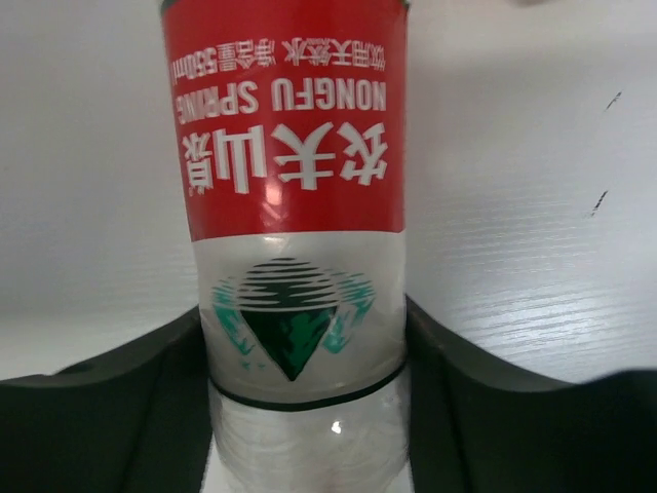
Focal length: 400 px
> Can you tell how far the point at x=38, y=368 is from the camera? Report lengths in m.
0.154 m
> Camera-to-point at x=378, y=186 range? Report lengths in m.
0.092 m
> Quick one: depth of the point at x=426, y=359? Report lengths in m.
0.091 m
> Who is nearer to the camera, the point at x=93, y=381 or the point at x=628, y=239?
the point at x=93, y=381
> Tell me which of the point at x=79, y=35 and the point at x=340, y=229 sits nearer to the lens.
the point at x=340, y=229
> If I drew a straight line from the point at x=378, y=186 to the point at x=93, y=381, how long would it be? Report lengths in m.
0.067 m
